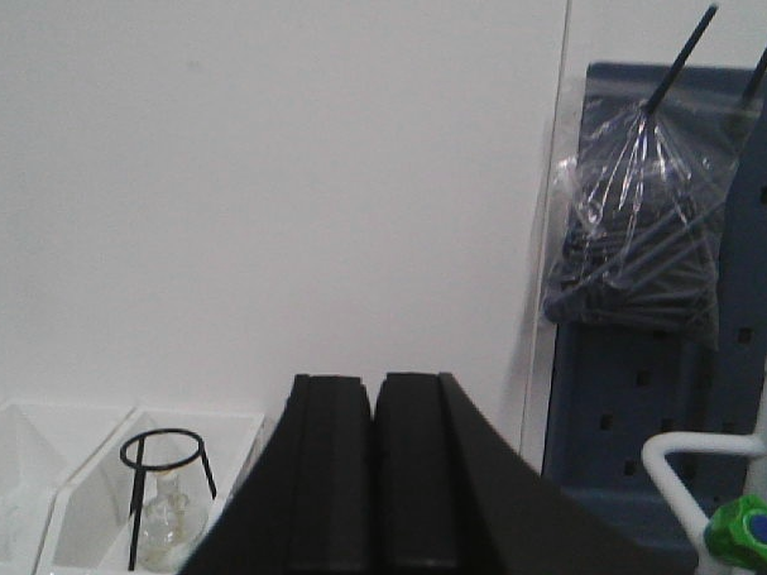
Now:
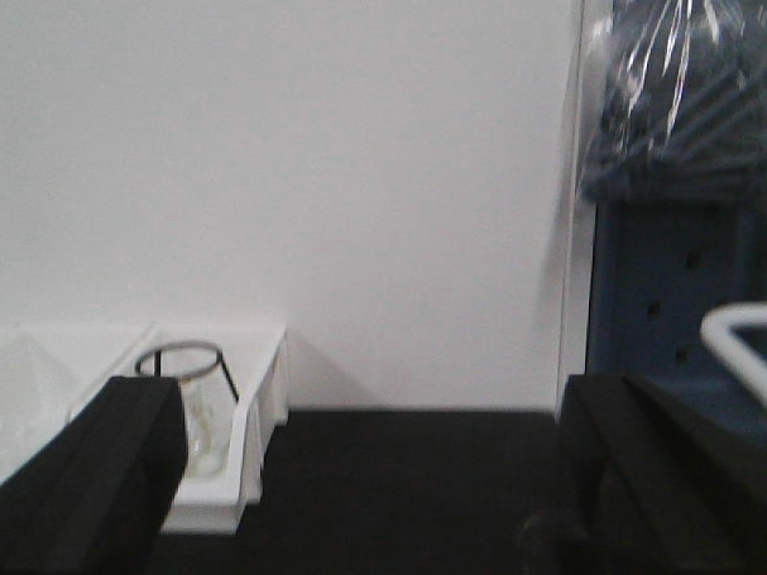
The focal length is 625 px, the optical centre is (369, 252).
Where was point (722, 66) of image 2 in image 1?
[670, 207]
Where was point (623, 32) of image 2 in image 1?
[585, 169]
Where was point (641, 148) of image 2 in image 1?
[597, 275]
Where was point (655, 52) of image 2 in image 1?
[612, 190]
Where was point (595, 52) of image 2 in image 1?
[561, 185]
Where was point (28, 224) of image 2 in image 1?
[27, 305]
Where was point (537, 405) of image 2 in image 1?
hidden
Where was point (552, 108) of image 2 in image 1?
[521, 228]
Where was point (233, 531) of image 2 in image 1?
out of view
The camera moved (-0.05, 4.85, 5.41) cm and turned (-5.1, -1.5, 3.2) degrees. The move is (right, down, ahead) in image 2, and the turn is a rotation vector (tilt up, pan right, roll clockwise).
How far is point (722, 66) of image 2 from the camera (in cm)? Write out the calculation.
Match in image 1: (670, 207)
Lens distortion: small
Without the rotation = (670, 207) rotated by (5.1, 1.5, -3.2) degrees = (689, 132)
Shift in y = 132 - 66 = 66 px
Pixels from centre = 132 - 252 = -120 px
Depth = (focal length * move down - pixels from centre * move ahead) / shift = (625 * 4.85 - (-120) * 5.41) / 66 = (3031.25 - (-649.2)) / 66 = 3680.45 / 66 = 55.8 cm
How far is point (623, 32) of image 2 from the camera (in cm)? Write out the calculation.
Match in image 1: (585, 169)
Lens distortion: small
Without the rotation = (585, 169) rotated by (5.1, 1.5, -3.2) degrees = (601, 98)
Shift in y = 98 - 32 = 66 px
Pixels from centre = 98 - 252 = -154 px
Depth = (focal length * move down - pixels from centre * move ahead) / shift = (625 * 4.85 - (-154) * 5.41) / 66 = (3031.25 - (-833.14)) / 66 = 3864.39 / 66 = 58.6 cm
